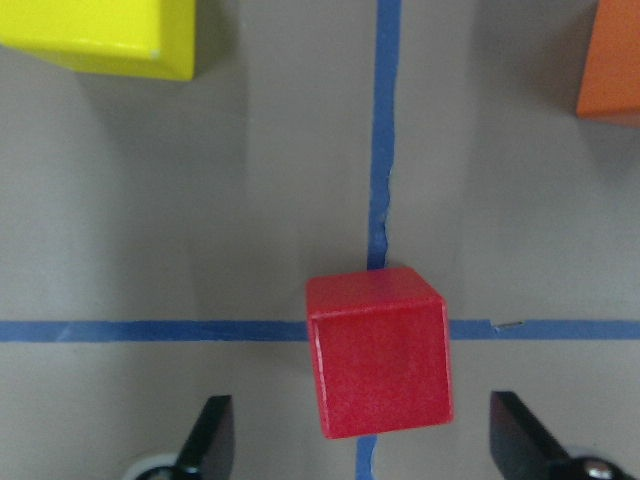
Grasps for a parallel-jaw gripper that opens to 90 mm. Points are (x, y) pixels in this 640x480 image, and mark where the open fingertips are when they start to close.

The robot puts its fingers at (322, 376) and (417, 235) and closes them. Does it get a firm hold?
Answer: No

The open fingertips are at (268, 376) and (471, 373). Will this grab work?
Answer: Yes

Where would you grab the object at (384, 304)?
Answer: [[283, 348], [454, 325]]

